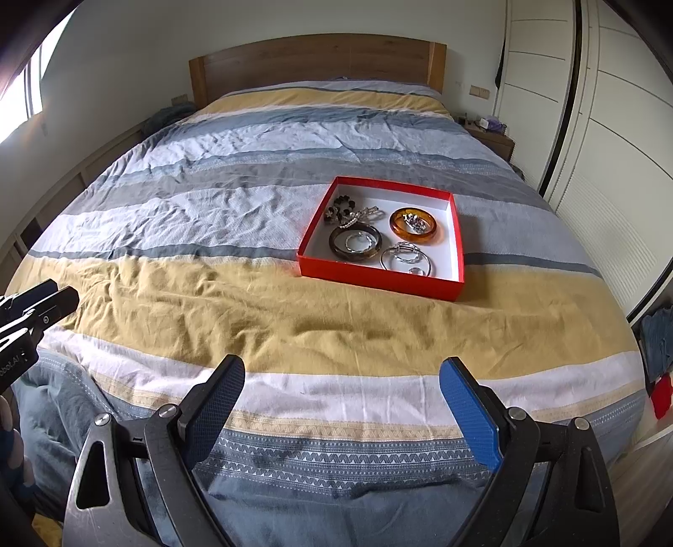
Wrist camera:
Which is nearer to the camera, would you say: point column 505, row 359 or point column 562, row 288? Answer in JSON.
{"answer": "point column 505, row 359"}

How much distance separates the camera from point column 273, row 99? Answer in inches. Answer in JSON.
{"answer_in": 44.8}

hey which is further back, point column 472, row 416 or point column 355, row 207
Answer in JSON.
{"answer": "point column 355, row 207"}

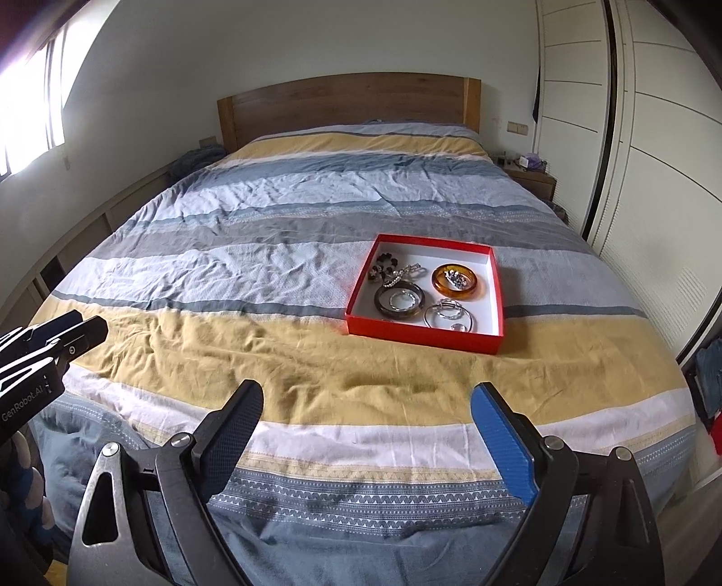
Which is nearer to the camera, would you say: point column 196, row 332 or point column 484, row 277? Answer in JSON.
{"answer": "point column 196, row 332"}

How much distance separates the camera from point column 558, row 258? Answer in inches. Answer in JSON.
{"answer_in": 19.1}

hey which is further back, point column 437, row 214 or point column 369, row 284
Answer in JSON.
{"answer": "point column 437, row 214"}

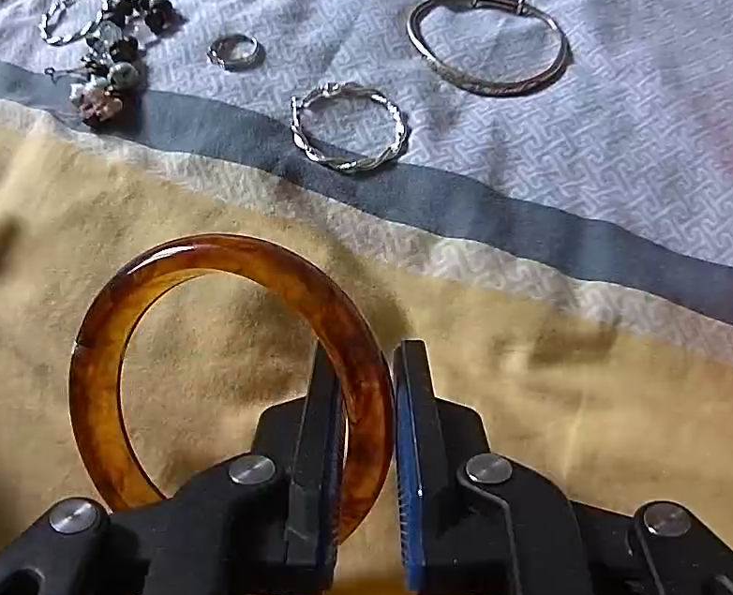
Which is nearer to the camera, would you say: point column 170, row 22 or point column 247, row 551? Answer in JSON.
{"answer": "point column 247, row 551"}

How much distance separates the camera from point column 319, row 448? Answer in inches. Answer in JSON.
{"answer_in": 3.3}

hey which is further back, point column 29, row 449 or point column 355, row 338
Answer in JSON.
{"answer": "point column 29, row 449"}

